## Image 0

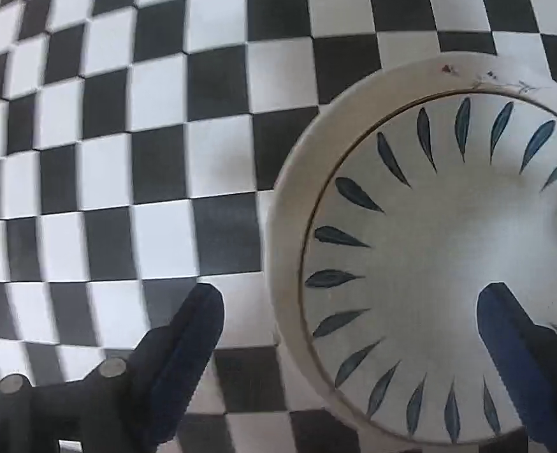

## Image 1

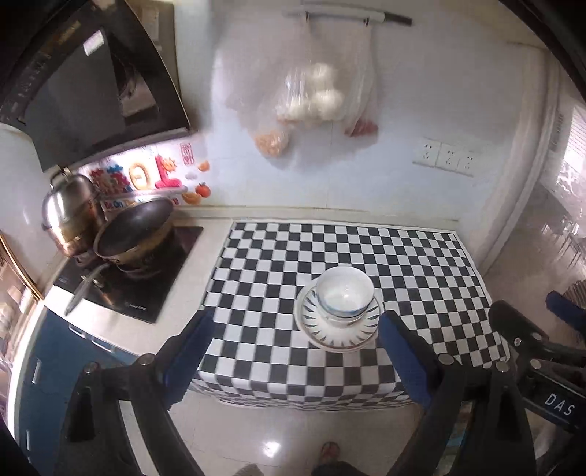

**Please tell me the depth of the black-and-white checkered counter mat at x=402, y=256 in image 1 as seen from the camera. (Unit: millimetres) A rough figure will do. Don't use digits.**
six hundred six millimetres

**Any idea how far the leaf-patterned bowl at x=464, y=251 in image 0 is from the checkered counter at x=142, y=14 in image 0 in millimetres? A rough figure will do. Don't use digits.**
two hundred forty-six millimetres

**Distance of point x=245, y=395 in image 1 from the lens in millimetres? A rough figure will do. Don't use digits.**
three hundred ninety-two millimetres

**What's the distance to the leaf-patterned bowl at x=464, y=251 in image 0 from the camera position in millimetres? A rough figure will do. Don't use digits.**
one hundred eighty-seven millimetres

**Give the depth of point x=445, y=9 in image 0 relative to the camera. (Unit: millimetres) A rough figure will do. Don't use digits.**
two hundred millimetres

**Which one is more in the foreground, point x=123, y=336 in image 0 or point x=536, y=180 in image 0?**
point x=536, y=180 in image 0

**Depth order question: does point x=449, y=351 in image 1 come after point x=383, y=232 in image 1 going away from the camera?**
no

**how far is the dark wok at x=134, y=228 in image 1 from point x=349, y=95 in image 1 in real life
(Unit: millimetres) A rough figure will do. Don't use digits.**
seven hundred twenty-five millimetres

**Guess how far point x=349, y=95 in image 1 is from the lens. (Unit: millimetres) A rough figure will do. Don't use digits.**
three hundred eighty-nine millimetres

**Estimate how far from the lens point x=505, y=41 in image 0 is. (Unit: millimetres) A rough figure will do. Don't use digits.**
one hundred ninety-six millimetres

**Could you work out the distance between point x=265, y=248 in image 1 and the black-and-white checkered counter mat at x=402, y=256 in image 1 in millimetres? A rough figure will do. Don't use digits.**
four hundred nine millimetres

